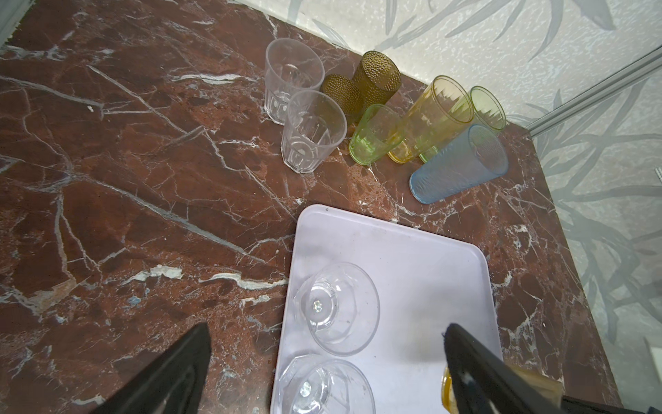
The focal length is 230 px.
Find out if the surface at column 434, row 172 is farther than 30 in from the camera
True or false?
False
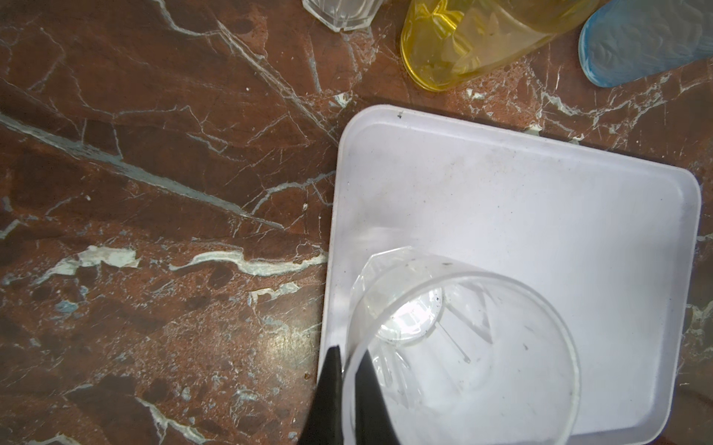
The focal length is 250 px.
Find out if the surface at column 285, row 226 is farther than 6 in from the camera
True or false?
True
